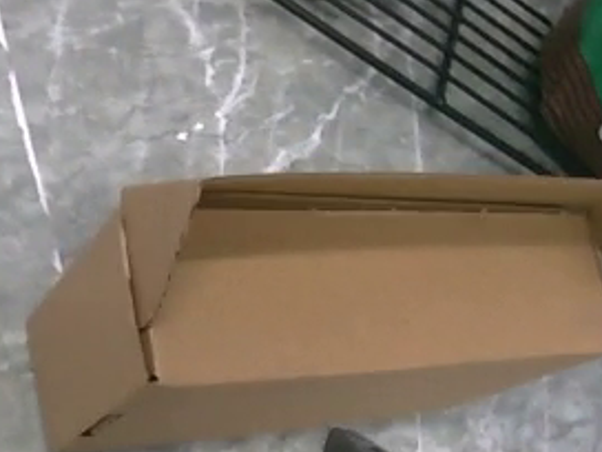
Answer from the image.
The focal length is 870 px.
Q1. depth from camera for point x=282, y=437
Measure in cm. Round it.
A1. Approx. 34 centimetres

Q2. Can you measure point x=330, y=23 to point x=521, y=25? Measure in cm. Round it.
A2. Approx. 12 centimetres

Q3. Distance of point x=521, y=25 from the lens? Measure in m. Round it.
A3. Approx. 0.52 metres

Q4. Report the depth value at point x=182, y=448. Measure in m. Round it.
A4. Approx. 0.31 metres

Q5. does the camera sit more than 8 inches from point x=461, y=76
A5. Yes

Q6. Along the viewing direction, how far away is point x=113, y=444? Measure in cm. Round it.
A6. Approx. 28 centimetres

